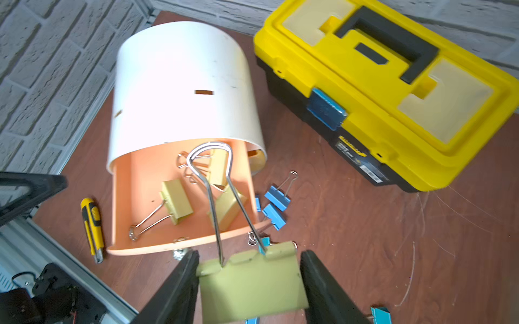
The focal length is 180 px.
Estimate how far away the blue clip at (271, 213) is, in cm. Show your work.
Real size ~ 5.2 cm
Opposite edges: (266, 206), (282, 226)
Size in pixels = sqrt((282 - 266)**2 + (226 - 206)**2) = 26 px
Distance from the camera = focal length * real size / size in pixels = 180 * 5.2 / 26 = 36.0 cm
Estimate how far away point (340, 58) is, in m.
0.264
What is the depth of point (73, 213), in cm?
47.4
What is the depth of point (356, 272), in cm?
36.2
